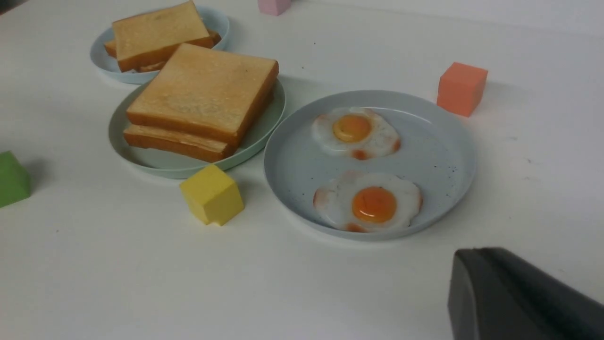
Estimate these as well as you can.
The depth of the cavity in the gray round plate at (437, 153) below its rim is 1.6 centimetres.
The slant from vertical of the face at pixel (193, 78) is 82 degrees.
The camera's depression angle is 45 degrees.
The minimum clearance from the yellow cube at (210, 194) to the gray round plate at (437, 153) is 2.8 centimetres.
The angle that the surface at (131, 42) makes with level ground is 2 degrees.
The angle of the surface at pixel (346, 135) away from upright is 76 degrees.
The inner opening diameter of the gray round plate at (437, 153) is 17.9 centimetres.
